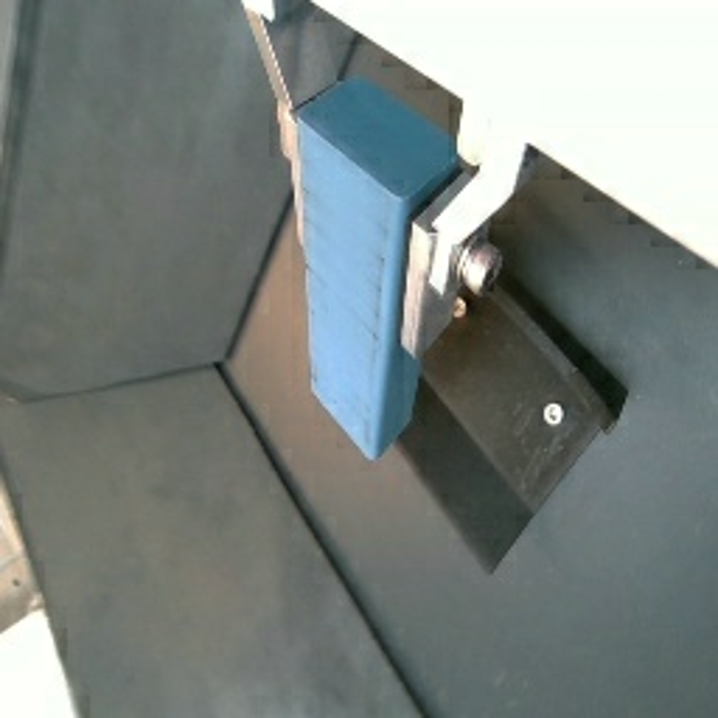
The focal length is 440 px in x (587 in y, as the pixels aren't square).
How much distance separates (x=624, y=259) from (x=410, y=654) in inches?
10.13

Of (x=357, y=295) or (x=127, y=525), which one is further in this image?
(x=127, y=525)

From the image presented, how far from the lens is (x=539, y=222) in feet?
0.873

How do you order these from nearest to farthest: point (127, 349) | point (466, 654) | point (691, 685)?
1. point (691, 685)
2. point (466, 654)
3. point (127, 349)

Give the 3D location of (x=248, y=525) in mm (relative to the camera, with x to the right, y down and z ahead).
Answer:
(-89, 109, 381)

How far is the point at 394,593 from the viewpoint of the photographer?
1.127 feet

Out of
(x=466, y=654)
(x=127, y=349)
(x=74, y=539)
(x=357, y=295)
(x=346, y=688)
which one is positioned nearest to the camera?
(x=357, y=295)

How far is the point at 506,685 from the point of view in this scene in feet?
0.967

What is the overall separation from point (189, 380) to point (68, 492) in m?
0.131

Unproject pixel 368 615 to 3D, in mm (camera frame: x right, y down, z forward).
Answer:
(15, 158, 359)

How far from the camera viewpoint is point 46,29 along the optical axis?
317 millimetres

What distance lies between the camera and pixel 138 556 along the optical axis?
14.82 inches

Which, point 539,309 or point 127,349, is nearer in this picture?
point 539,309

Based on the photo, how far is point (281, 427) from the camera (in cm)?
40.3

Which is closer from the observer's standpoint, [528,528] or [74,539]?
[528,528]

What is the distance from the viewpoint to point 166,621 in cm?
35.6

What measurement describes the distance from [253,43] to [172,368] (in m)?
0.240

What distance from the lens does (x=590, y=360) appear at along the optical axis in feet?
0.814

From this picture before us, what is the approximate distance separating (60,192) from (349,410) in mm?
330

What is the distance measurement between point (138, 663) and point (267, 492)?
14.1 centimetres

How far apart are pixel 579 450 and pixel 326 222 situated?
0.200 meters

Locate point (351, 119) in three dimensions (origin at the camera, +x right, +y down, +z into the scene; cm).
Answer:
(0.0, -5.0, 12.1)

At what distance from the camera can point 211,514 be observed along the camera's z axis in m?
0.387
